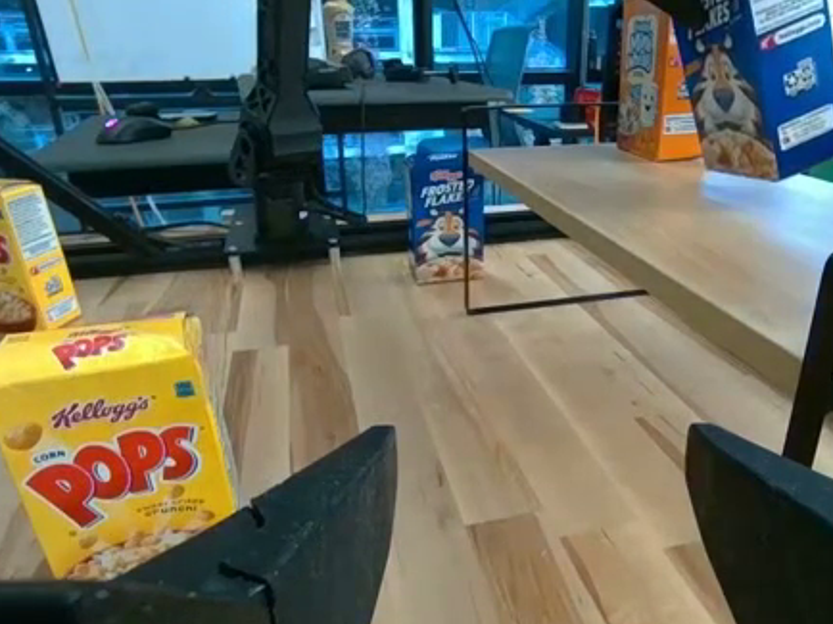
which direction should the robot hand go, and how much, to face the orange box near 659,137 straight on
Right 11.2 cm; up 3.6 cm.
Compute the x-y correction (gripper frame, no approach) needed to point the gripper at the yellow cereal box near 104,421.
Left 15.9 cm; down 5.6 cm.
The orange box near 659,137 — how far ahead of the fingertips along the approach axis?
38.4 cm.
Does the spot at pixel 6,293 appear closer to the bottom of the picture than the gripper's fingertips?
No.
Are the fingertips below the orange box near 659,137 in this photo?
Yes.
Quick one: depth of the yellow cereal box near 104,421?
23.6 cm.
